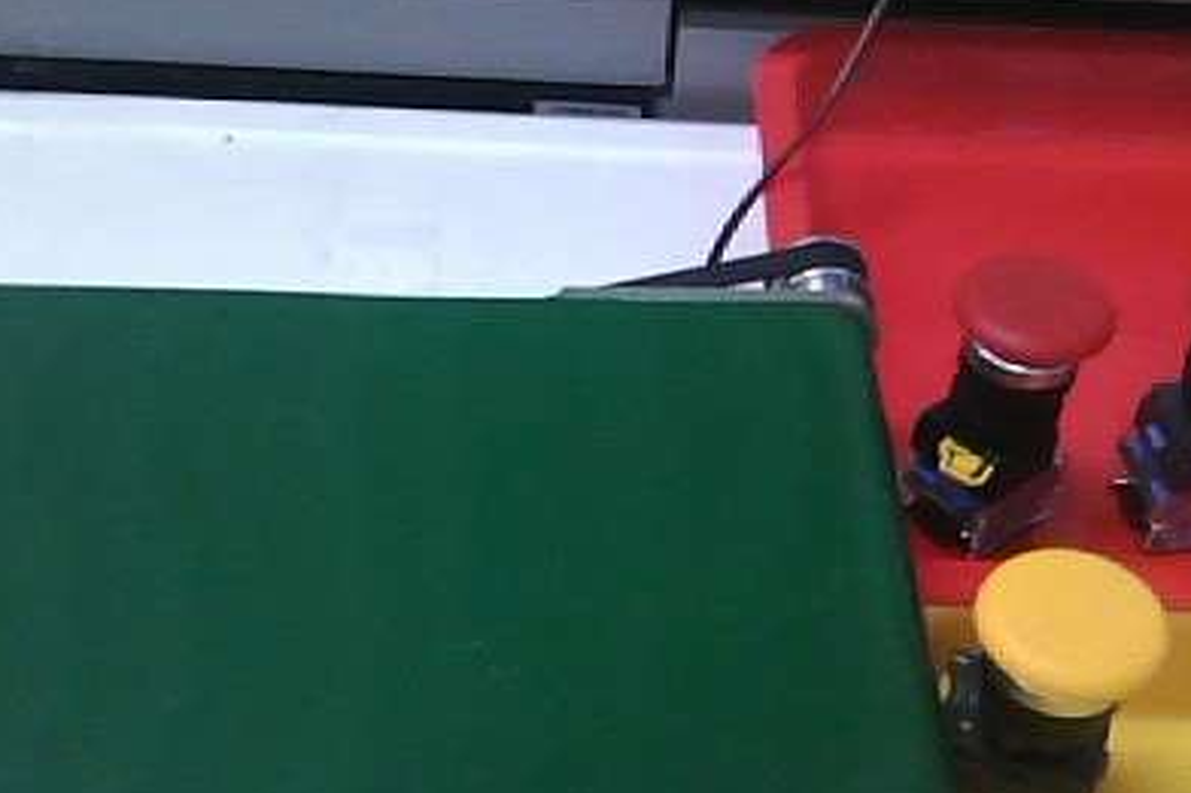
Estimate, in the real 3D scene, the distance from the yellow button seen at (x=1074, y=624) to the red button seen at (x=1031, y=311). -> 94 mm
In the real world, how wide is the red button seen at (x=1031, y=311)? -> 36 mm
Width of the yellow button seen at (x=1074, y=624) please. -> 35 mm
